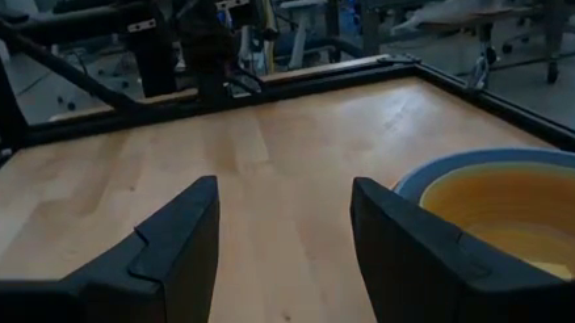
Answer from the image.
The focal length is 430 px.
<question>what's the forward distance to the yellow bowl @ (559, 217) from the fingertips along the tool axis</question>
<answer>0.157 m</answer>
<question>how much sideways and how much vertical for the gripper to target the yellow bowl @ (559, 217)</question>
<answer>right: 0.214 m / down: 0.109 m</answer>
